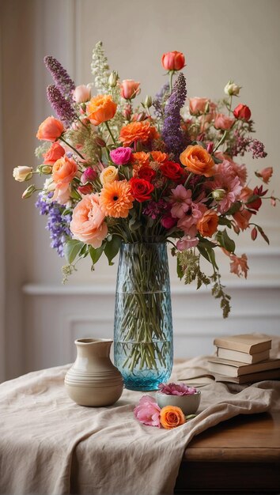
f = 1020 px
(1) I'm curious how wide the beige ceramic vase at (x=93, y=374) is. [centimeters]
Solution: That'd be about 10.8 cm.
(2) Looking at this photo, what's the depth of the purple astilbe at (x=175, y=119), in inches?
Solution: Somewhere near 83.0 in.
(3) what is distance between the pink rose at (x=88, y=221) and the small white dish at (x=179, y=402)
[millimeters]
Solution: Just about 399 mm.
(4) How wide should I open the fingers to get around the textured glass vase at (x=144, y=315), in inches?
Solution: Close to 4.6 in.
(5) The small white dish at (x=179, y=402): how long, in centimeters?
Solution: 8.4 cm or so.
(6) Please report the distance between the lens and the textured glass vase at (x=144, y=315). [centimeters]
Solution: That's 215.2 cm.
